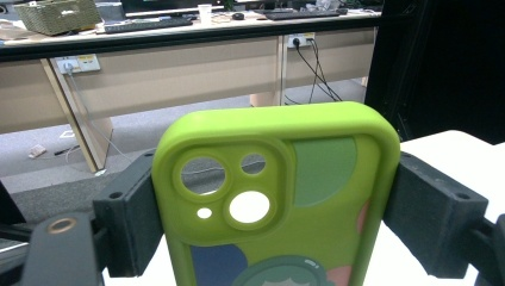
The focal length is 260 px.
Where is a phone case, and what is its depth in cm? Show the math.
Location: (312, 241)
Edge pixels: (156, 194), (387, 194)
Size in pixels = 387 - 156 = 231 px
Actual size ≈ 7.2 cm
Distance = focal length × actual size / size in pixels = 260 × 7.2 / 231 = 8.1 cm
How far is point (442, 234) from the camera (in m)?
0.064
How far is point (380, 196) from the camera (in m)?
0.083
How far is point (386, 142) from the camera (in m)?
0.075
